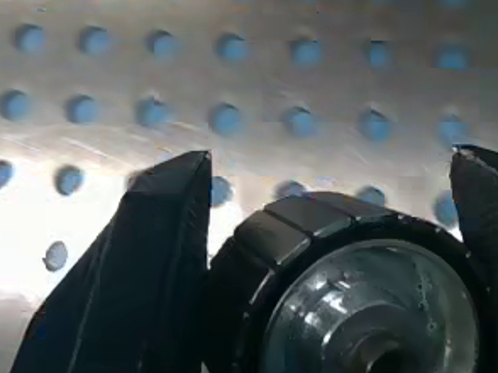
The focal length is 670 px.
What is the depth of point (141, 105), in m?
0.147
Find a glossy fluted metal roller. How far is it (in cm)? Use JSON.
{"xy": [351, 358], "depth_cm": 7.4}
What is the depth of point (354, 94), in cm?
14.7
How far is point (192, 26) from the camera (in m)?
0.152
